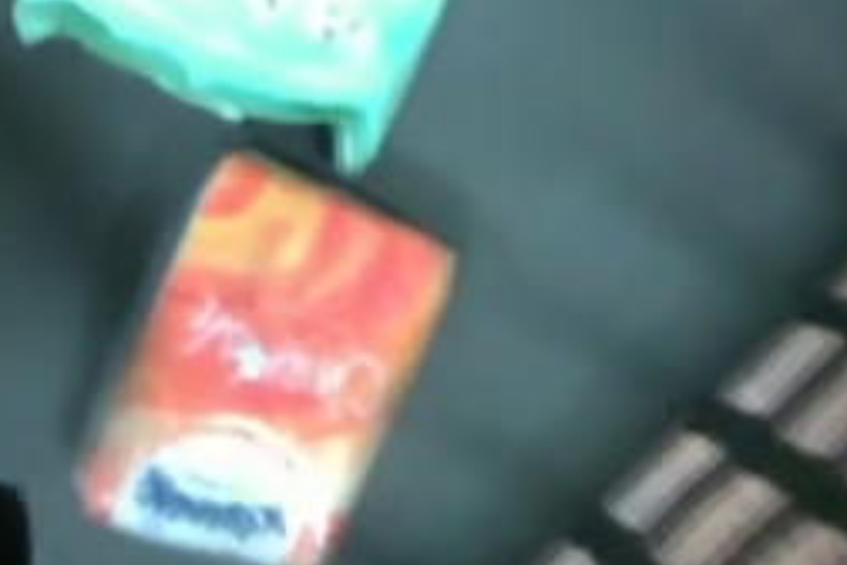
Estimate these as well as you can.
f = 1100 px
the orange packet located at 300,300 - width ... 5.8 cm
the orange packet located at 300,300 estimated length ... 8.5 cm
